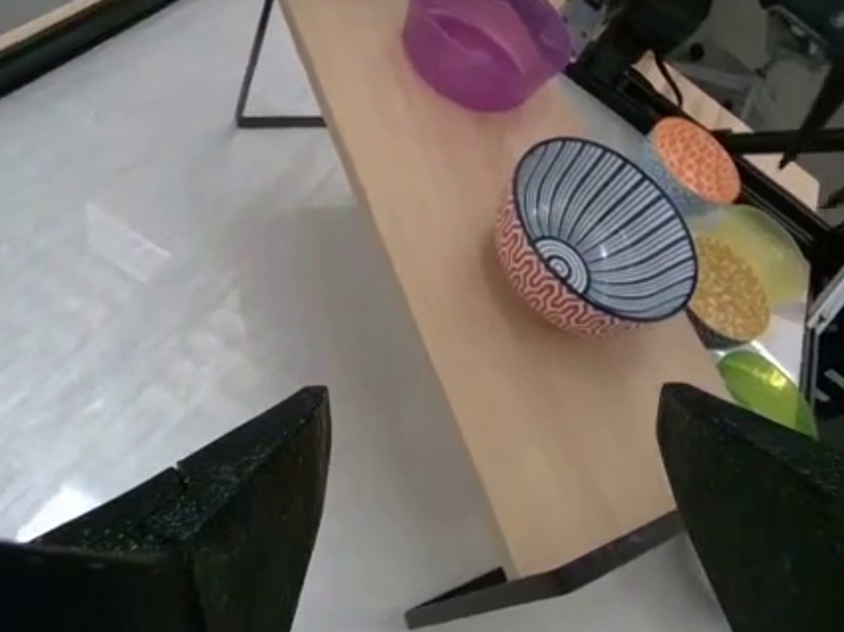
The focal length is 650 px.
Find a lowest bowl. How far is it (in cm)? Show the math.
Pixel: (596, 249)
Endpoints: (542, 142), (634, 327)
Span in pixels = sqrt((634 - 542)^2 + (327 - 142)^2) = 207 px
Actual span ≈ 11.4 cm
Distance = focal length * actual span / span in pixels = 650 * 11.4 / 207 = 35.8 cm
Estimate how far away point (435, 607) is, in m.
0.36
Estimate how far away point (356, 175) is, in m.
0.36
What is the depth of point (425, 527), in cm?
43.6
